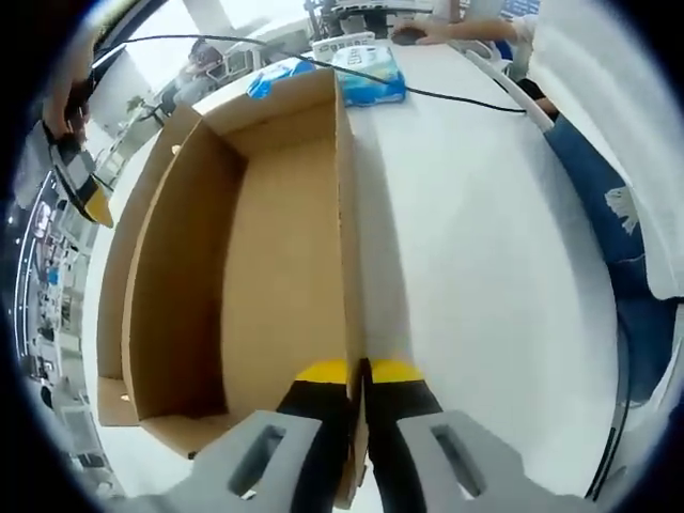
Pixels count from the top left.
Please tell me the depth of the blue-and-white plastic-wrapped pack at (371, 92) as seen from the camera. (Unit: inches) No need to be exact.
about 9 inches
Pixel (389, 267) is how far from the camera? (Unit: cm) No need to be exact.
about 17 centimetres
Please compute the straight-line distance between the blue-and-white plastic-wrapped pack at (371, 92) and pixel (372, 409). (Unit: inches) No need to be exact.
about 12 inches
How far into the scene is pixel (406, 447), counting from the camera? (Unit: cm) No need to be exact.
about 5 centimetres
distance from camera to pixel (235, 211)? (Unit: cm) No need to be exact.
about 22 centimetres
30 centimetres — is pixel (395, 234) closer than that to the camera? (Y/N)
Y
